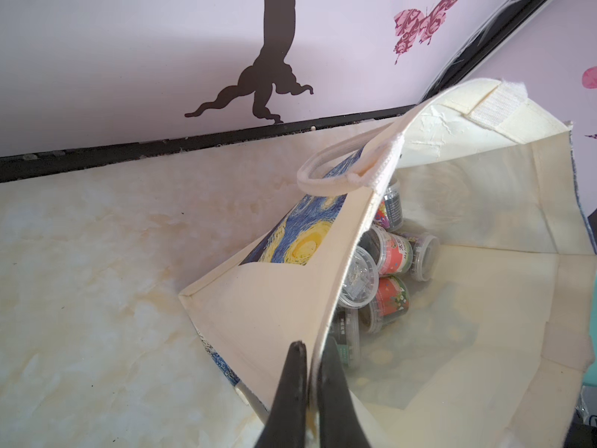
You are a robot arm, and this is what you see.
Input: Which sits in front relative to the camera, the point at 206,94 or the point at 450,131? Tell me briefly.
Output: Closer: the point at 450,131
Input: Which sits in front relative to the camera, the point at 520,204 or the point at 293,59? Tell me briefly.
Output: Closer: the point at 520,204
Input: Which sits in front relative to the camera, the point at 231,231 or the point at 79,325? Tell me briefly.
Output: Closer: the point at 79,325
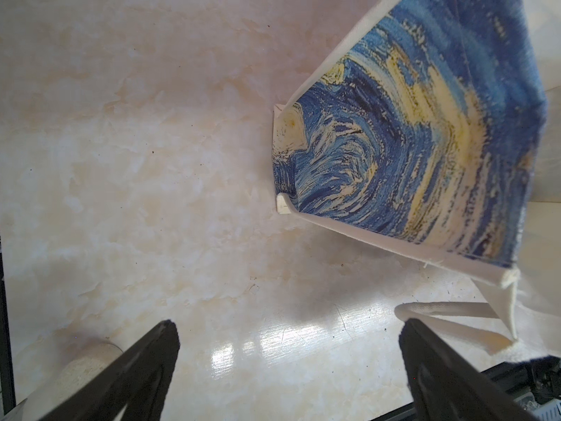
Input: Which sits in front relative to the camera, the point at 406,30 or the point at 342,292? Tell me briefly.
Output: Closer: the point at 406,30
Input: Which sits in front relative to the camera, the point at 432,349 or the point at 131,329? Tell me briefly.
Output: Closer: the point at 432,349
